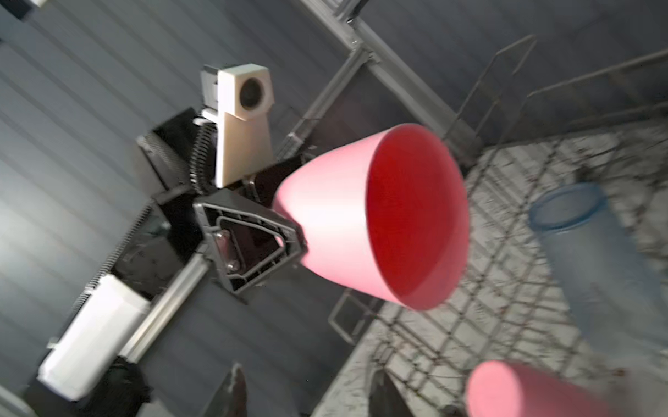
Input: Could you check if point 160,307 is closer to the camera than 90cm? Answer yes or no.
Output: yes
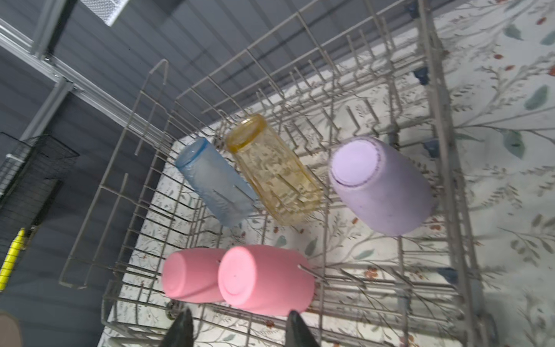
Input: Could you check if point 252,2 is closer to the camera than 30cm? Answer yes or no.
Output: no
